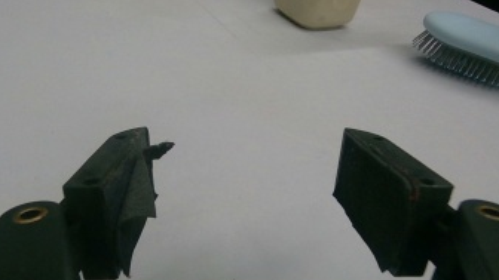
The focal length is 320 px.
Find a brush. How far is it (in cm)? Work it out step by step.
Location: (475, 49)
Opposite edges: (473, 79), (495, 25)
Size in pixels = sqrt((495 - 473)**2 + (79 - 25)**2) = 58 px
True size ~ 6.3 cm
Distance from the camera = focal length * true size / size in pixels = 320 * 6.3 / 58 = 34.8 cm
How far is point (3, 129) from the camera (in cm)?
18.8
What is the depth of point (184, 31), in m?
0.319
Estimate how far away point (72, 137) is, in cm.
19.2
